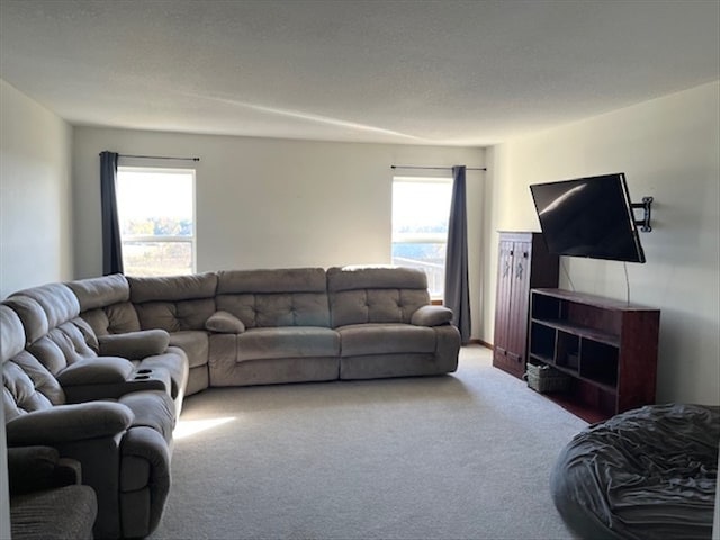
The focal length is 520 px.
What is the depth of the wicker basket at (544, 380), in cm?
445.7
